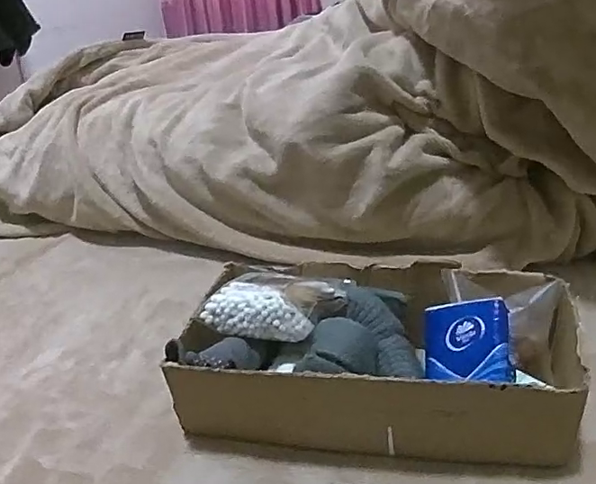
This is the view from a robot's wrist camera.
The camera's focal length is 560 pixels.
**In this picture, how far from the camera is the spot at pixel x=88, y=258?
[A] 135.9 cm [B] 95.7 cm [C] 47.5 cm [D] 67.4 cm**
D

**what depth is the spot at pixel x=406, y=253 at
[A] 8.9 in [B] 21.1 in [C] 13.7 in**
B

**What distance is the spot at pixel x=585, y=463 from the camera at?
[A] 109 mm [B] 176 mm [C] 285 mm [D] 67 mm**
C

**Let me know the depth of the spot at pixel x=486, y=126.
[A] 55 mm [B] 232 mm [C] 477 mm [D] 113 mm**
C

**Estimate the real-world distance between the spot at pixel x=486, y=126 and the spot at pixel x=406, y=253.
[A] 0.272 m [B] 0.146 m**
B

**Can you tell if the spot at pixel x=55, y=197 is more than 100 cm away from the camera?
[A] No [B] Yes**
A

